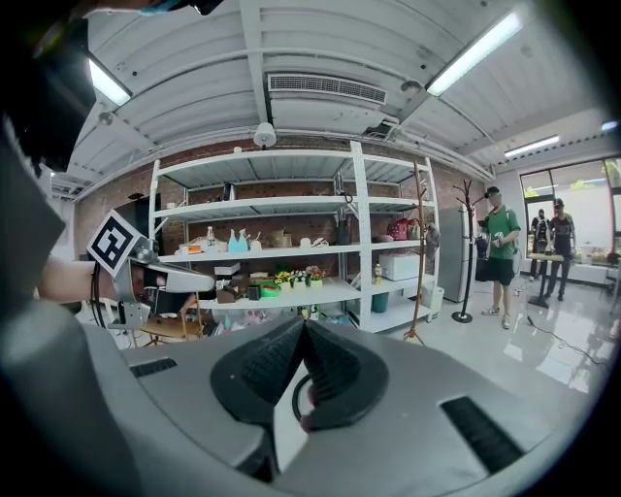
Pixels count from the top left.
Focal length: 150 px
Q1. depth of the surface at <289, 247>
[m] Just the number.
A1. 1.44

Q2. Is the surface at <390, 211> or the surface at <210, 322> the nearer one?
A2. surface at <210, 322>

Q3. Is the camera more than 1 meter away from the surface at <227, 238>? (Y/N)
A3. Y

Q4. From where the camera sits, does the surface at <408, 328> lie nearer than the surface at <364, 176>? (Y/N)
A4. N

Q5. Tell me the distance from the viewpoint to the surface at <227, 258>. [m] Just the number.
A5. 1.09

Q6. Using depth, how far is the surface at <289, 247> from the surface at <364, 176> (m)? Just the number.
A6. 0.97

